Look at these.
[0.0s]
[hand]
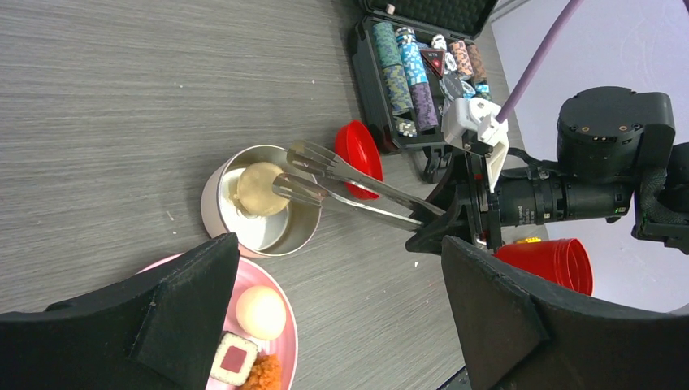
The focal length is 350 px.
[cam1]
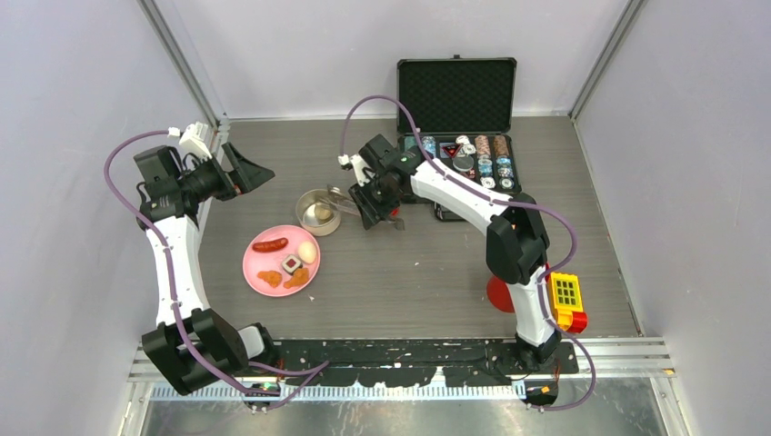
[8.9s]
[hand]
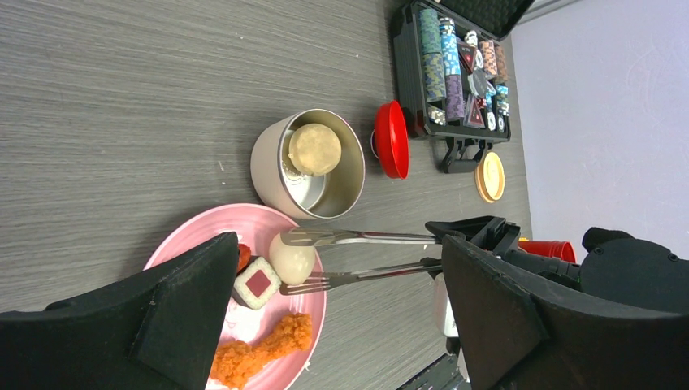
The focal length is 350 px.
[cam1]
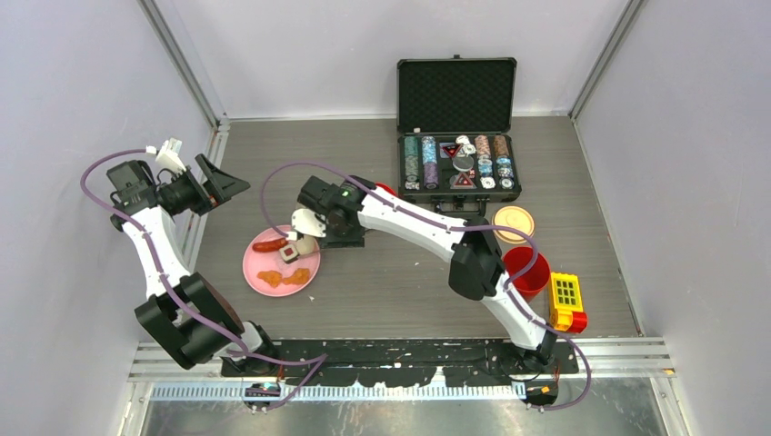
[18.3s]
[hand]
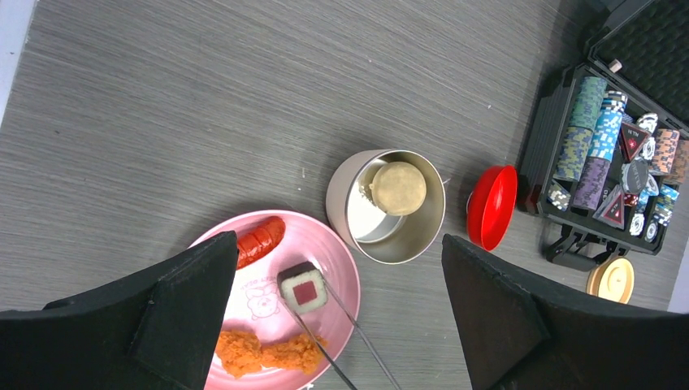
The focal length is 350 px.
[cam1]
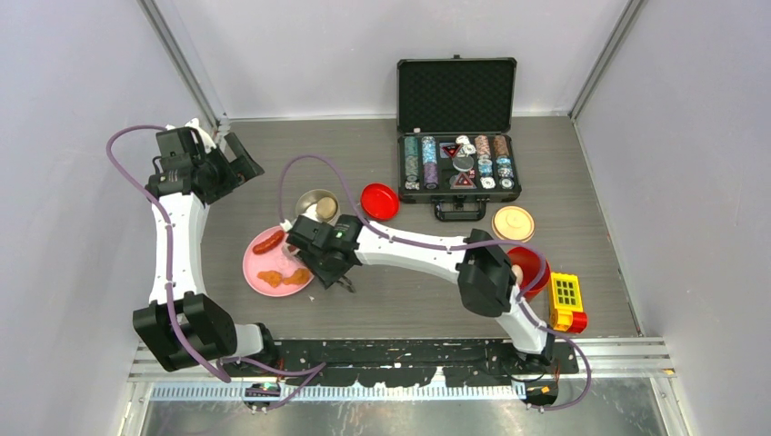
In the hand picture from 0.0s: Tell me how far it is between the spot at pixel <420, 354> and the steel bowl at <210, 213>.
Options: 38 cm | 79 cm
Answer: 38 cm
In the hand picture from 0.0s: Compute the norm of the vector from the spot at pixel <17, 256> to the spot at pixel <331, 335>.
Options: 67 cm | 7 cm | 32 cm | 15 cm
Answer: 32 cm
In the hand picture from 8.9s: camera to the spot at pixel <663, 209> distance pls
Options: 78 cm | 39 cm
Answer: 78 cm
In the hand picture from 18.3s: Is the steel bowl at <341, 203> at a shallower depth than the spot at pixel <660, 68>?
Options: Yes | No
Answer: Yes
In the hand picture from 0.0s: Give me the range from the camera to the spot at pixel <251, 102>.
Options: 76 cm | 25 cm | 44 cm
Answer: 44 cm
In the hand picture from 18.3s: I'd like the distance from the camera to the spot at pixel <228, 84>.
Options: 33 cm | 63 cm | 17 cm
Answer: 33 cm
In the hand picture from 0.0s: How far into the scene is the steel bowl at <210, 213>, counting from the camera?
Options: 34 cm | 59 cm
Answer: 34 cm
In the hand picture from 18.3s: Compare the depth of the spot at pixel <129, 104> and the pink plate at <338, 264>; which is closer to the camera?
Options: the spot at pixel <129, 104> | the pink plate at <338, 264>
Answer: the spot at pixel <129, 104>
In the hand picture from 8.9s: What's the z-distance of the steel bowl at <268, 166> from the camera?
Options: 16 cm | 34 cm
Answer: 34 cm
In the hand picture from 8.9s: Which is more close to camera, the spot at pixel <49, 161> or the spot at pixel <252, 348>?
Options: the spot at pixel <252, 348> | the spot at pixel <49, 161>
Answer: the spot at pixel <49, 161>
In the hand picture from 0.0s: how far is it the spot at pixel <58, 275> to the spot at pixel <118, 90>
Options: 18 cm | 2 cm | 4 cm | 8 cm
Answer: 18 cm
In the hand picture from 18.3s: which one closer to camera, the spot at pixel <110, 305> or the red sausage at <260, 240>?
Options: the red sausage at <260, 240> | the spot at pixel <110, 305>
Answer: the spot at pixel <110, 305>
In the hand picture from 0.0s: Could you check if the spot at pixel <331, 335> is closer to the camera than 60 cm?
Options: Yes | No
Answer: Yes
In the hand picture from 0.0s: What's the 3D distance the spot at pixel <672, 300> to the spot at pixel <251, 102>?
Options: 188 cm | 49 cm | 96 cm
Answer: 96 cm
